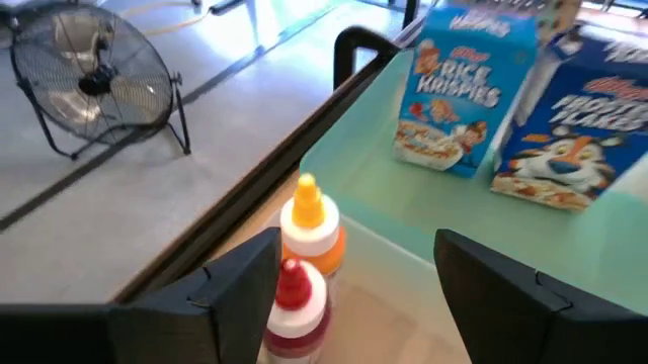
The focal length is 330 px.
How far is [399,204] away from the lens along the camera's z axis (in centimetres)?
27.1

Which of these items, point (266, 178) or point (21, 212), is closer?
point (266, 178)

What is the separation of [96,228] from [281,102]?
3.289 feet

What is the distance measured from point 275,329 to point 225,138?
1513 mm

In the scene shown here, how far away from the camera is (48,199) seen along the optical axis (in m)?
1.299

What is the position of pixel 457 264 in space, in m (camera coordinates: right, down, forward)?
(0.036, 0.022, 0.090)

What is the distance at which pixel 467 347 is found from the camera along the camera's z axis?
0.086 meters

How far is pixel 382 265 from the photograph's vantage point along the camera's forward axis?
23.7 cm

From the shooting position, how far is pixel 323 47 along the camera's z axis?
6.867ft

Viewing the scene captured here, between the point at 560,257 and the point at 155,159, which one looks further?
the point at 155,159

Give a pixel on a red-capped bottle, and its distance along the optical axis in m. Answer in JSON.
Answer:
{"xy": [294, 302], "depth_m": 0.129}

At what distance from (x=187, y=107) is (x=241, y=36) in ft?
2.523

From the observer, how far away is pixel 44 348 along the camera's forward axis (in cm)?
3.6

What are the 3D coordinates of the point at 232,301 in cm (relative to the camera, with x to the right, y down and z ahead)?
(-1.9, 2.4, 6.7)

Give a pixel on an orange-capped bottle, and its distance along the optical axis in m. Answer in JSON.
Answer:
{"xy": [308, 228], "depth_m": 0.141}

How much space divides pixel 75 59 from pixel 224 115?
62.2cm

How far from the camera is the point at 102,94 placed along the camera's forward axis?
49.57 inches

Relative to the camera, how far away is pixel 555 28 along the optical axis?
304 mm

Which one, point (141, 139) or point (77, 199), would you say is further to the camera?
point (141, 139)
